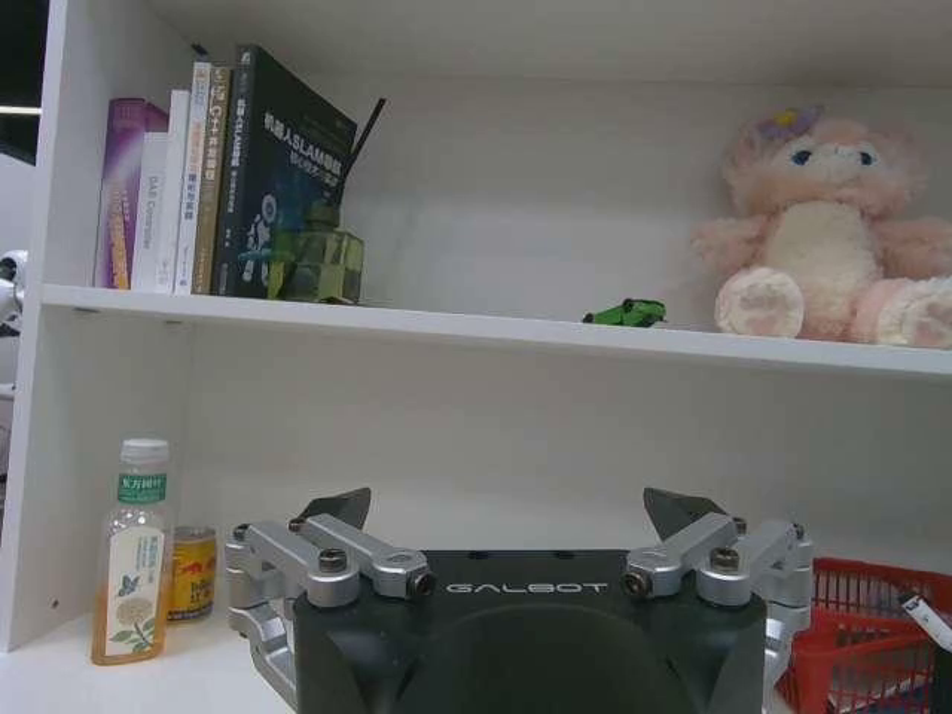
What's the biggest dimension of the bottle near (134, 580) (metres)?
0.207 m

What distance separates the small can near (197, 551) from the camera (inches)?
24.6 in

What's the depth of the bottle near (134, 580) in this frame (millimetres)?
537 mm

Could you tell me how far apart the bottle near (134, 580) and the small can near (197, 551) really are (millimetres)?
90 mm

